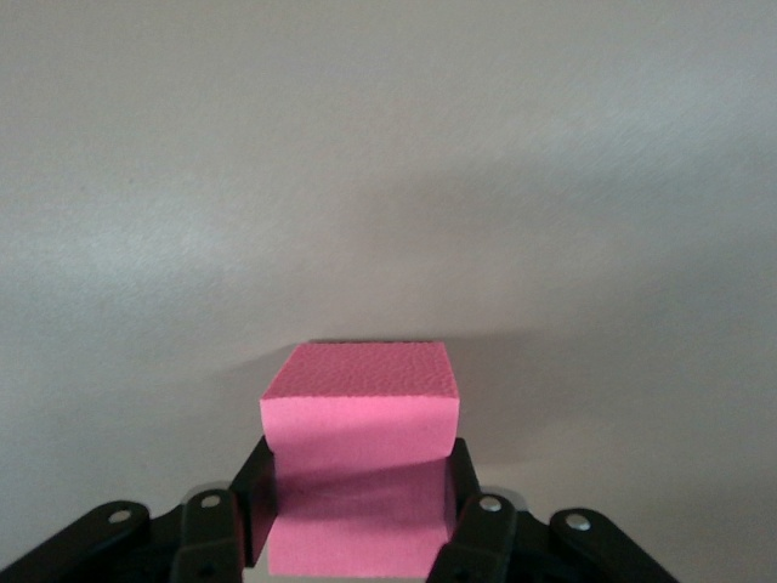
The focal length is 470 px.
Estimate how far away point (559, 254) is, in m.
0.191
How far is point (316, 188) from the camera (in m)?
0.187
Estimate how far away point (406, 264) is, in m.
0.192
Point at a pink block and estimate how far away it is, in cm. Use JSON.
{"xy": [359, 418], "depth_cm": 14.2}
